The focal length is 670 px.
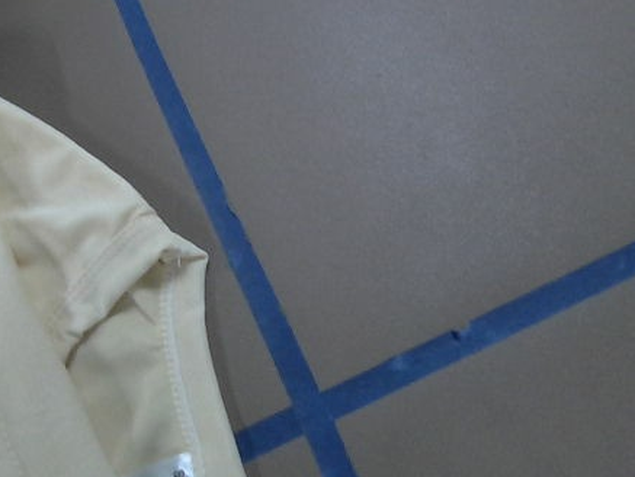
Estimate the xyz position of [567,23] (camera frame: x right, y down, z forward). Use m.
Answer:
(0.095, -0.082, 0.260)

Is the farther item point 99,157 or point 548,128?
point 99,157

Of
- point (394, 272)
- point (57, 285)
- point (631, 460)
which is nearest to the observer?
point (631, 460)

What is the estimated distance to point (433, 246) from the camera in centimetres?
23.0

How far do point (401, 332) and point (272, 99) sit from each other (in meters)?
0.109

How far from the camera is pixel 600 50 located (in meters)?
0.253

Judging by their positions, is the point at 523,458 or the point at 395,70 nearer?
the point at 523,458

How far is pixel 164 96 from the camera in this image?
0.279 metres

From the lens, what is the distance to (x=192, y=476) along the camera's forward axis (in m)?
0.208

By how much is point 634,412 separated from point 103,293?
17.9 cm

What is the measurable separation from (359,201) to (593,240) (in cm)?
7.9

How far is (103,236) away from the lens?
0.816ft

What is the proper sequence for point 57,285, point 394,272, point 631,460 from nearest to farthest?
1. point 631,460
2. point 394,272
3. point 57,285

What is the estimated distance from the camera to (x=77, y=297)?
0.246 metres

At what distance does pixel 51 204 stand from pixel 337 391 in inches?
5.45

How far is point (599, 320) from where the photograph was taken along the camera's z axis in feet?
0.688

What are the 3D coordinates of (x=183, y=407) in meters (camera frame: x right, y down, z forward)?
(-0.044, 0.055, 0.218)

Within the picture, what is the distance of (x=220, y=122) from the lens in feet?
0.880

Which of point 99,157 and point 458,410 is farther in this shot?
point 99,157

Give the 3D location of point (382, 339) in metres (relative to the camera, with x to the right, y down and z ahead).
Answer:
(0.021, 0.033, 0.219)

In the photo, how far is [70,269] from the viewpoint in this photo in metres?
0.252

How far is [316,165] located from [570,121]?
0.092m

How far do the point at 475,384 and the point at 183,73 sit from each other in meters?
0.172
